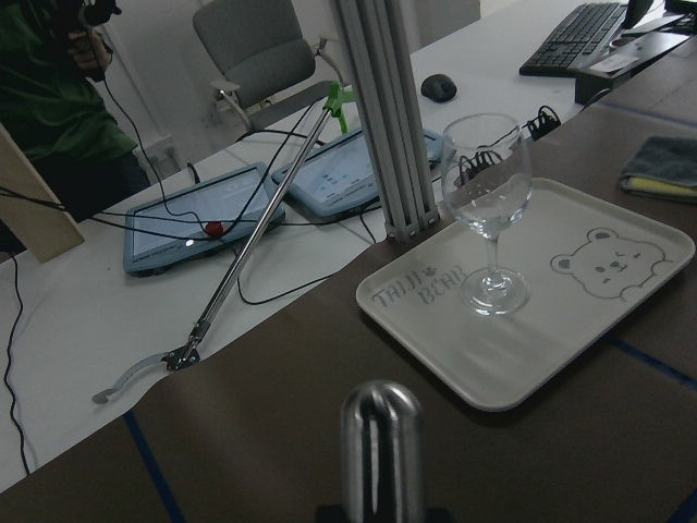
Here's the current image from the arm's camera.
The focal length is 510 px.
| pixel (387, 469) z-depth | 11.9 cm |
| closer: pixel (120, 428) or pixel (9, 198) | Pixel (120, 428) |
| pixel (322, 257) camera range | 80.4 cm |
